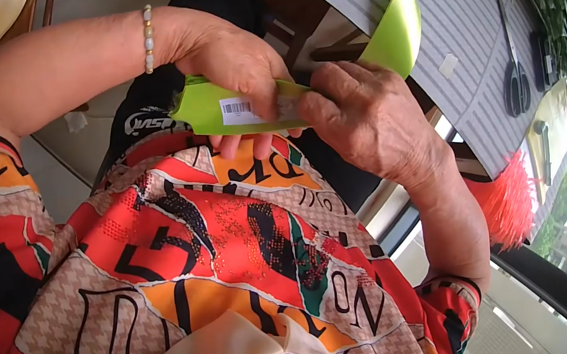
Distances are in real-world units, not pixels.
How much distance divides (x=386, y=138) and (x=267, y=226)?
0.12 m

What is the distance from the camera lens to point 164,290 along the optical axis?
153 millimetres

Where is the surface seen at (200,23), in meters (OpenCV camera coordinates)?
(-0.059, -0.113, 0.183)

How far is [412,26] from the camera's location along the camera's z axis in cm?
27.1

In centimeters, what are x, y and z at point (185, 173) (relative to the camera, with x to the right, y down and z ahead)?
(-8.8, -0.2, 24.9)

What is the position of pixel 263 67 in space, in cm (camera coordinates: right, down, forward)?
(-1.4, -8.4, 20.9)

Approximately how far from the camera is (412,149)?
20.9 centimetres

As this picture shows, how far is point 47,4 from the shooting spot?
1.627ft

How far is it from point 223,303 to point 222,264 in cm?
3.1

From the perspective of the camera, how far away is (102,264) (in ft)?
0.47

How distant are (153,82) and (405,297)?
42.9cm

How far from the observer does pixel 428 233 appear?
0.28 m

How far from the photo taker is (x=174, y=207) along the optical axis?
0.20m

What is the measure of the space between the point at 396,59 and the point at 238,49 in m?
0.20

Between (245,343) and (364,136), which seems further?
(364,136)

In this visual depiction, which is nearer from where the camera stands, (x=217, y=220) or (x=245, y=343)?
(x=245, y=343)

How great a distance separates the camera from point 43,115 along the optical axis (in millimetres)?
159

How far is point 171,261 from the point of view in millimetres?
164

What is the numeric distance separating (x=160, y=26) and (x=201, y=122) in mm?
110

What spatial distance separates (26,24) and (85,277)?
69.9cm
